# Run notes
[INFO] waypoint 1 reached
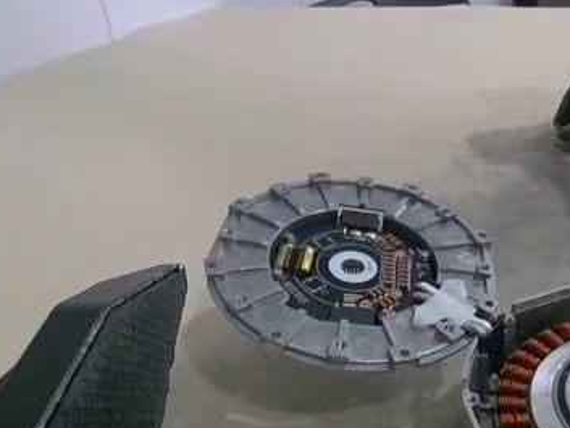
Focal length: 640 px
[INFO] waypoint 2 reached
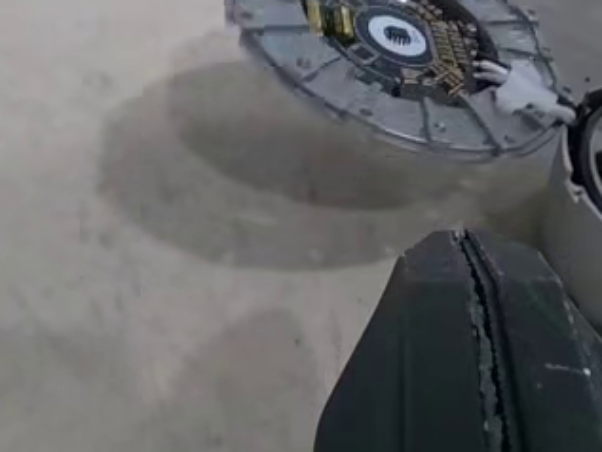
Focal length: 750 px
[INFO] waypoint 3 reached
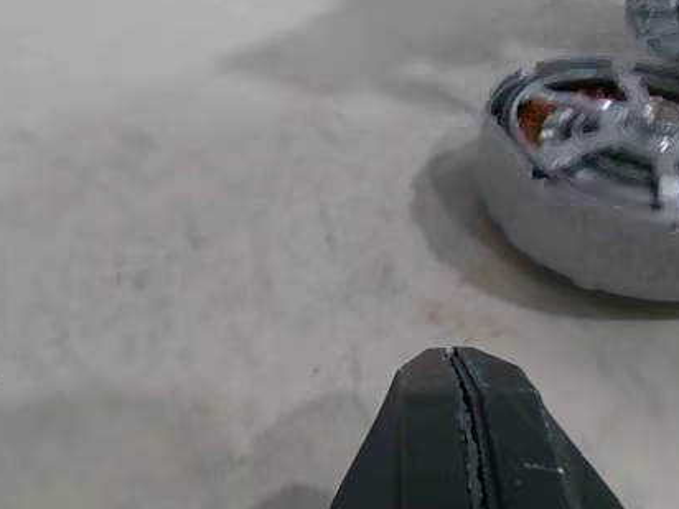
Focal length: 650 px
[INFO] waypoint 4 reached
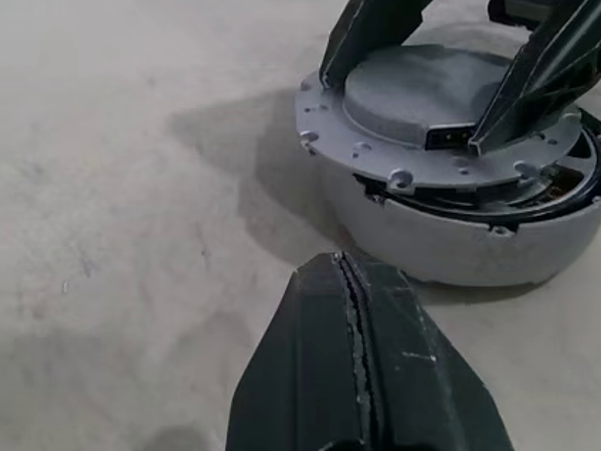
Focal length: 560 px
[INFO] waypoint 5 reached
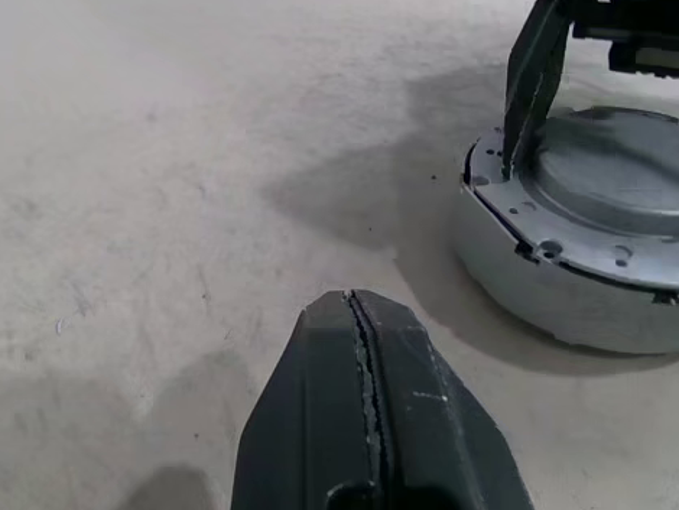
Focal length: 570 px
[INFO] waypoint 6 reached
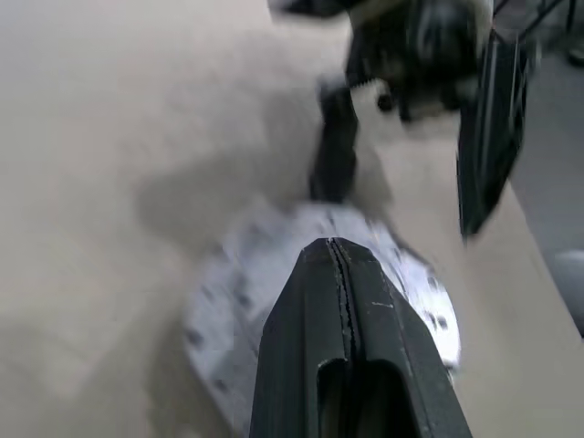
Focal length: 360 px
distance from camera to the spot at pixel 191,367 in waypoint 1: 22.0 cm.
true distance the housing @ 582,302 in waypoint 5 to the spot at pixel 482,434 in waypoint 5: 10.3 cm.
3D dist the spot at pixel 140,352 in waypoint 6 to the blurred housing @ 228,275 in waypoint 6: 3.9 cm.
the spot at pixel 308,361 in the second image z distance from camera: 15.5 cm.
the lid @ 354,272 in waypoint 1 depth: 19.2 cm.
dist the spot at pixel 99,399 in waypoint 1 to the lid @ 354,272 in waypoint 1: 12.7 cm.
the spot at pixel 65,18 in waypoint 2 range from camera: 24.4 cm.
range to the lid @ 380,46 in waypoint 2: 17.3 cm.
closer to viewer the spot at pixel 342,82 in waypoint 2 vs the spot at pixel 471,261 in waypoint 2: The spot at pixel 471,261 in waypoint 2.
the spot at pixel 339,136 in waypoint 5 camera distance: 25.1 cm.
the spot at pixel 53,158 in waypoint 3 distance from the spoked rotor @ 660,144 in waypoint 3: 17.5 cm.
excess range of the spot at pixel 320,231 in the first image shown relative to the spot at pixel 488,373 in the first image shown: 4.1 cm.
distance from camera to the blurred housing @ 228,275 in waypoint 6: 12.6 cm.
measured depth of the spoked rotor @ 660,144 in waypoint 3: 16.1 cm.
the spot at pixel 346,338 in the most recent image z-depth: 6.1 cm.
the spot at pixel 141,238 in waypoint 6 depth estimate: 15.2 cm.
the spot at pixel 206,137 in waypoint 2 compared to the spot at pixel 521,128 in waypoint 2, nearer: The spot at pixel 521,128 in waypoint 2.
